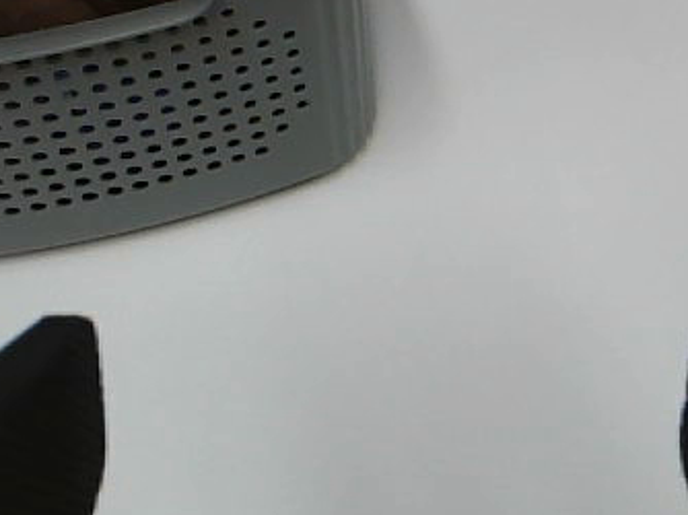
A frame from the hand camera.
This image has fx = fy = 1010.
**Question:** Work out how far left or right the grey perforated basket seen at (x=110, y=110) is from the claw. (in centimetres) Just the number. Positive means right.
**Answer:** -10.0

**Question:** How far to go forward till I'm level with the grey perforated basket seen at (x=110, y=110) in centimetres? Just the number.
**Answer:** 25.1

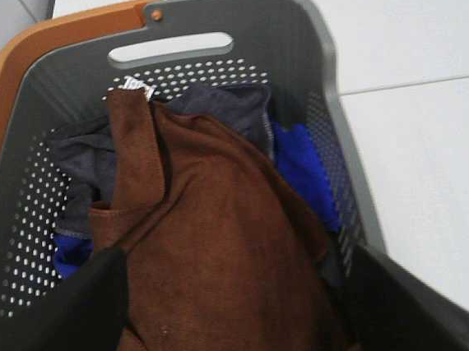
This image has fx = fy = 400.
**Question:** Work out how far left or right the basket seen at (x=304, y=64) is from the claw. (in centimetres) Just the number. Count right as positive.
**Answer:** +6.2

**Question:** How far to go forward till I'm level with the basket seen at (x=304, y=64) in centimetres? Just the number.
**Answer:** 25.4

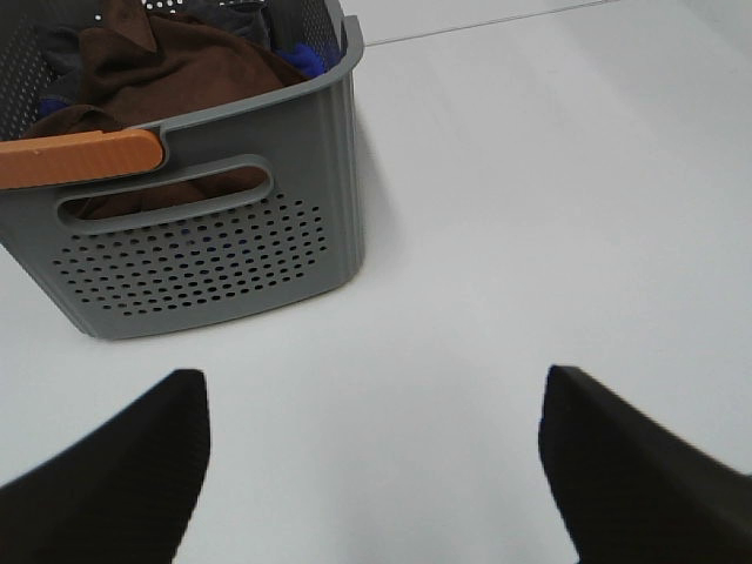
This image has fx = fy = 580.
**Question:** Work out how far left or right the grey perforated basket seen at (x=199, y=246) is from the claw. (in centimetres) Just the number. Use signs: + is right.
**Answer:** -10.7

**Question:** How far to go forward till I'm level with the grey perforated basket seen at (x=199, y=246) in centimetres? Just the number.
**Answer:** 24.6

